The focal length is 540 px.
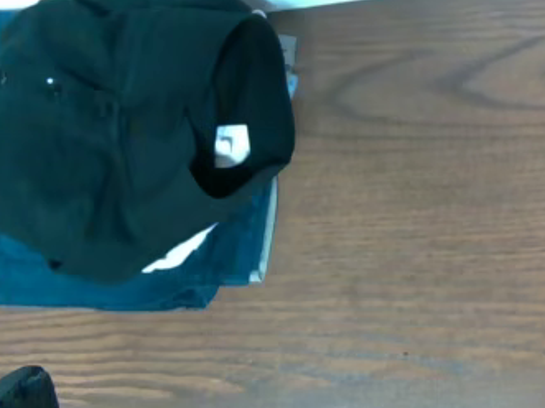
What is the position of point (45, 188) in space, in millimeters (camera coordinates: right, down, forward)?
(-156, -11, 380)

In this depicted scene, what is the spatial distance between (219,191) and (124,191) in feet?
0.217

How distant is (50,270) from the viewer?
433 millimetres

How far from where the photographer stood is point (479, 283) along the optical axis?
0.434 m

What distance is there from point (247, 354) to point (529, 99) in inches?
13.24

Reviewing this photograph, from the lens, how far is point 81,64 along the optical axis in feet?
1.318

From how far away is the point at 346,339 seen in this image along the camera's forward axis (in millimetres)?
442

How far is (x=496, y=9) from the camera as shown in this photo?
49.7cm

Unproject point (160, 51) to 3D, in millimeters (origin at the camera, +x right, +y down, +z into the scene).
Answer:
(-79, -108, 385)

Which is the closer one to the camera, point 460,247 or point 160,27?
point 160,27

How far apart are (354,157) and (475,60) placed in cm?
14.7

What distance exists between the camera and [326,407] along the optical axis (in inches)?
16.94

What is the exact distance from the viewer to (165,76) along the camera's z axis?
0.383 m

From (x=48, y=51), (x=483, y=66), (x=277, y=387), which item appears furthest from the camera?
(x=483, y=66)

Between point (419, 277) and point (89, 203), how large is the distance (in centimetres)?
26.5

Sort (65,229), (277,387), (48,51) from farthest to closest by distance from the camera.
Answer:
(277,387) > (48,51) > (65,229)

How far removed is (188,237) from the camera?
39.0 cm

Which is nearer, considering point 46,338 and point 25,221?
point 25,221

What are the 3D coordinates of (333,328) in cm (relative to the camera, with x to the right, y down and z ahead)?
(5.2, 10.4, 44.6)

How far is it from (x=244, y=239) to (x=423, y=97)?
211 millimetres

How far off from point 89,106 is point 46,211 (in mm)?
82

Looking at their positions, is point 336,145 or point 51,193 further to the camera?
point 336,145

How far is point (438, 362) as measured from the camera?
423 millimetres
